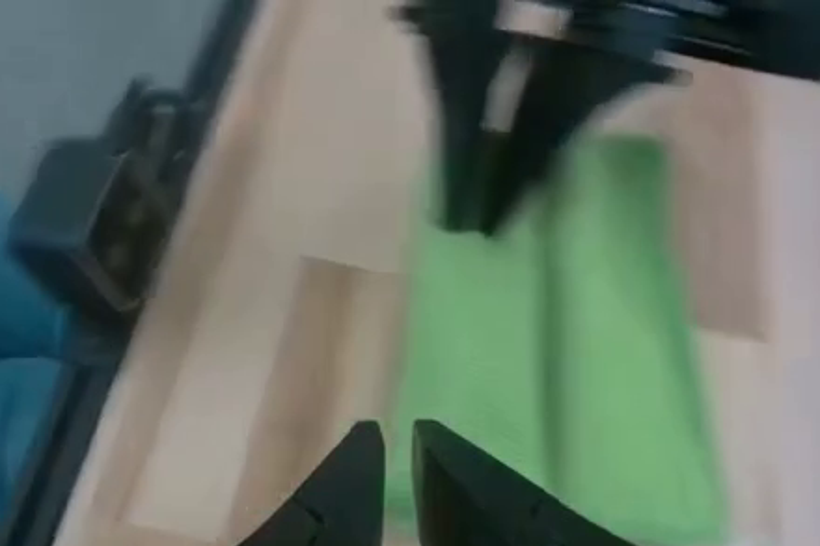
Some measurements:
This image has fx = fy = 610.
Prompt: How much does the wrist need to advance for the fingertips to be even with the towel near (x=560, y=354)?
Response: 11 centimetres

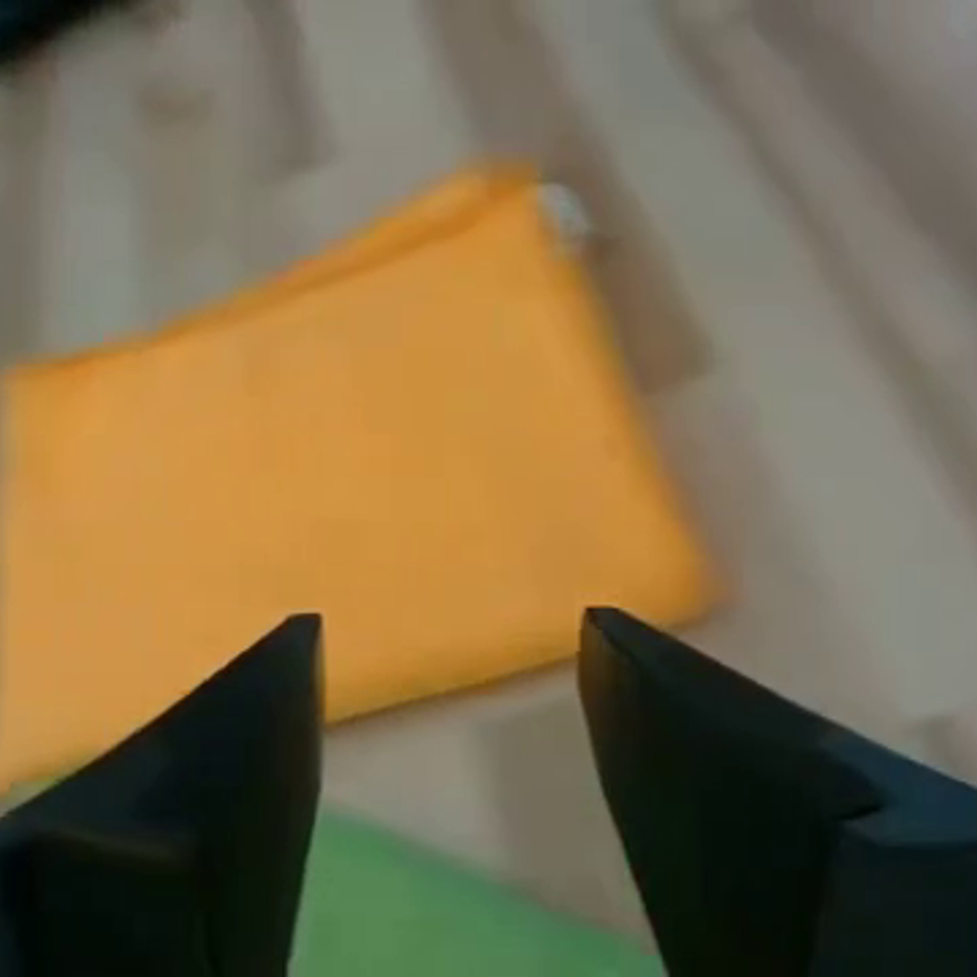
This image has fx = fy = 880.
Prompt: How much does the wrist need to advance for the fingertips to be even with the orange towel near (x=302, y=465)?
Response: 16 centimetres

